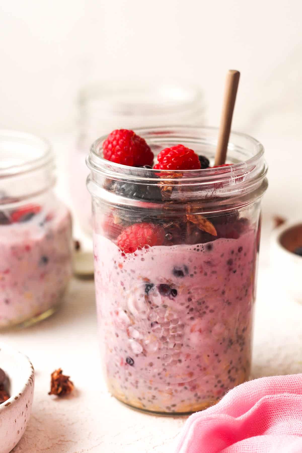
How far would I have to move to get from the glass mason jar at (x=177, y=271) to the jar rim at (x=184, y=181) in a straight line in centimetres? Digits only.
4.2

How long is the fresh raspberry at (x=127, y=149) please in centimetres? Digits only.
2.5

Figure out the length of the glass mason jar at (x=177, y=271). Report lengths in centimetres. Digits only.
13.5

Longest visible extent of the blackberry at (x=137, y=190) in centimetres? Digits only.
2.3

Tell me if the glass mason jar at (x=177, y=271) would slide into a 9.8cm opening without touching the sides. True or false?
true

